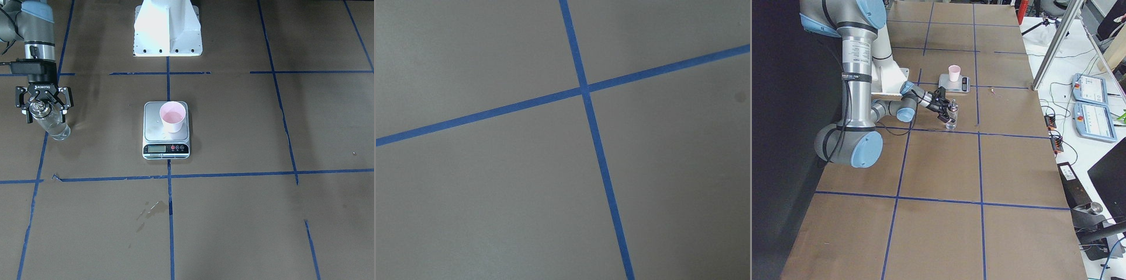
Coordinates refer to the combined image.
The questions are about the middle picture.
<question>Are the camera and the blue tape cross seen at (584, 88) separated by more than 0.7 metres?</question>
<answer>no</answer>
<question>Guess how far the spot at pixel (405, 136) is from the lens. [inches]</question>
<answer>14.2 inches</answer>
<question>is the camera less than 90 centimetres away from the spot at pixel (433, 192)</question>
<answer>yes</answer>
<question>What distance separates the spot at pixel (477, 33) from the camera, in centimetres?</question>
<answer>35.1 centimetres</answer>
